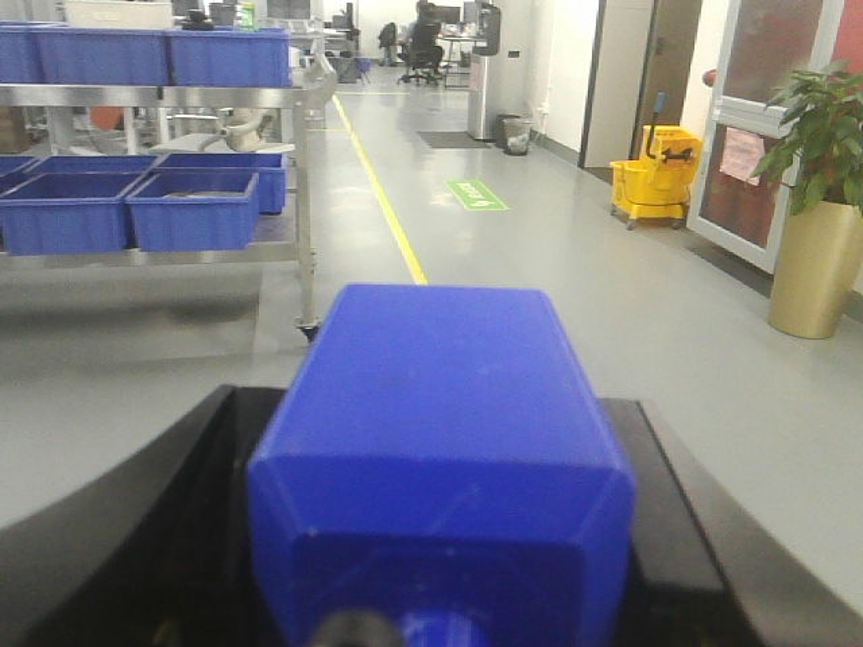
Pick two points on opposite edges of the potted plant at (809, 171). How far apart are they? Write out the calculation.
Real span ~ 92.8 cm
Endpoints: (809, 70), (809, 339)
Span in pixels = 339 - 70 = 269 px
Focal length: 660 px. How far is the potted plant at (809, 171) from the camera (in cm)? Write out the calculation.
Distance = focal length * real span / span in pixels = 660 * 92.8 / 269 = 227.7 cm
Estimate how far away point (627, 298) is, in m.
2.748
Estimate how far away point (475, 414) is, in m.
0.082
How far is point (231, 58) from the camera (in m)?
1.844
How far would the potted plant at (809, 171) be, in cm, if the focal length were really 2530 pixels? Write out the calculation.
Distance = focal length * real span / span in pixels = 2530 * 92.8 / 269 = 872.8 cm
